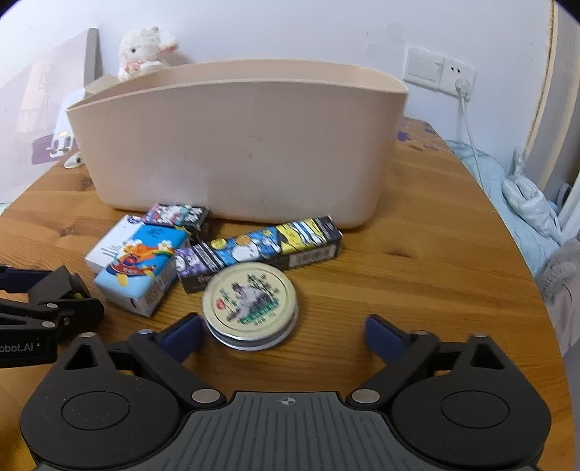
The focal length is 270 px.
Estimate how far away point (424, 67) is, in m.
0.424
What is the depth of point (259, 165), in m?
0.168
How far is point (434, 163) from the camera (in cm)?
34.0
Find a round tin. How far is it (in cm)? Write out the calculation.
Pixel: (248, 303)
Endpoints: (202, 306), (297, 306)
Span in pixels = 297 - 202 = 95 px
Physical span ≈ 5.3 cm
Distance = focal length × physical span / span in pixels = 270 × 5.3 / 95 = 15.1 cm
